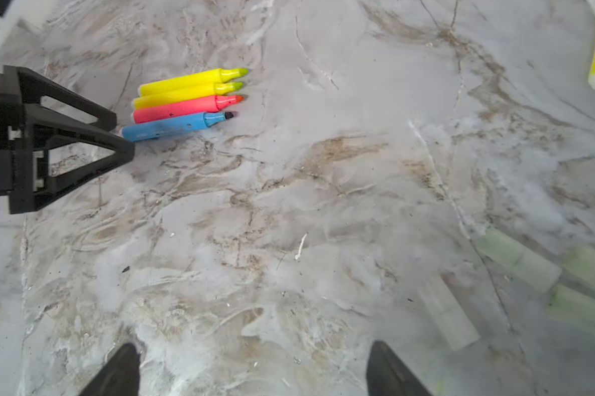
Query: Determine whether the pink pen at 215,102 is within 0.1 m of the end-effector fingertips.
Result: No.
